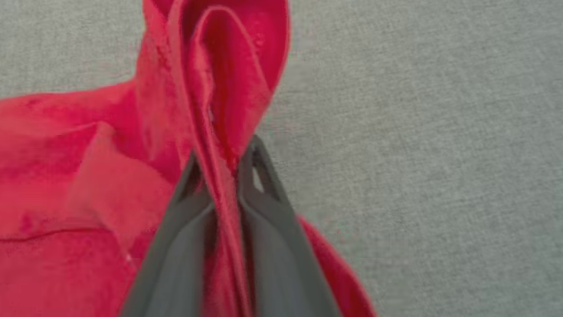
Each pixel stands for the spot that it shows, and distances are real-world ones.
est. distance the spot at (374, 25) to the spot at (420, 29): 24 millimeters
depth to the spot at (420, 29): 209 millimeters
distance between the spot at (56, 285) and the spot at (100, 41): 128 millimeters
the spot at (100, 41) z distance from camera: 196 millimeters
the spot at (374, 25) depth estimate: 208 millimeters
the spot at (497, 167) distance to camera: 190 millimeters
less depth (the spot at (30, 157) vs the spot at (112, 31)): the spot at (30, 157)
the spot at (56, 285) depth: 153 millimeters
